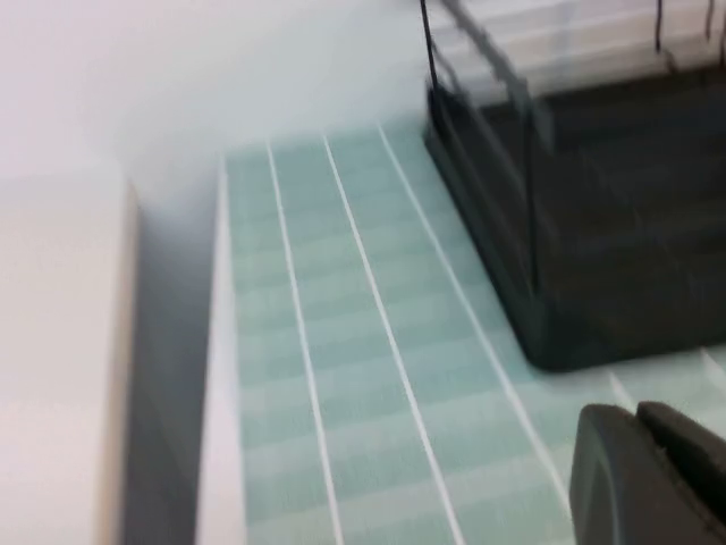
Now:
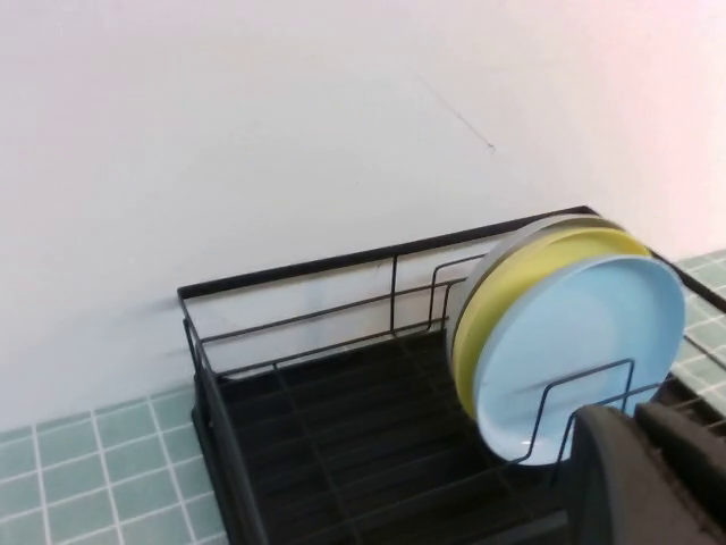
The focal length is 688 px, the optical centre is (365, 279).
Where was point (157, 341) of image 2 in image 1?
[389, 59]
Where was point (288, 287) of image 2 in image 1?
out of view
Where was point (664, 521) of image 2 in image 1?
on the gripper
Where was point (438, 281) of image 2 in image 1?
out of view
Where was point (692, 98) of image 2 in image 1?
out of view
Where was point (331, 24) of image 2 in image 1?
out of view
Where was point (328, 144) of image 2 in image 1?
out of view
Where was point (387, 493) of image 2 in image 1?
[650, 188]
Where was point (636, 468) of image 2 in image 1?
on the gripper
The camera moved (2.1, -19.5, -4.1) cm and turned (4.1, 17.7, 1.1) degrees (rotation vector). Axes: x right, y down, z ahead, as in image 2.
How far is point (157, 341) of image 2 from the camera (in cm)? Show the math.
In image 1: (389, 59)
Lens distortion: small
Corrected for the turn = (389, 59) rotated by (-4.1, -17.7, -1.1) degrees = (169, 107)
Disparity in y = 107 - 341 = -234 px
Pixels from centre = 107 - 279 = -172 px
Depth = (focal length · move down - pixels from centre · move ahead) / disparity = (688 · (-19.5) - (-172) · (-4.1)) / (-234) = (-13416 - 705.2) / (-234) = -14121.2 / (-234) = 60.3 cm
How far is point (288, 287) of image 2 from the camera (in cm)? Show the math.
In image 1: out of view, so can't triangulate
Depth by eye ≈ 62.9 cm
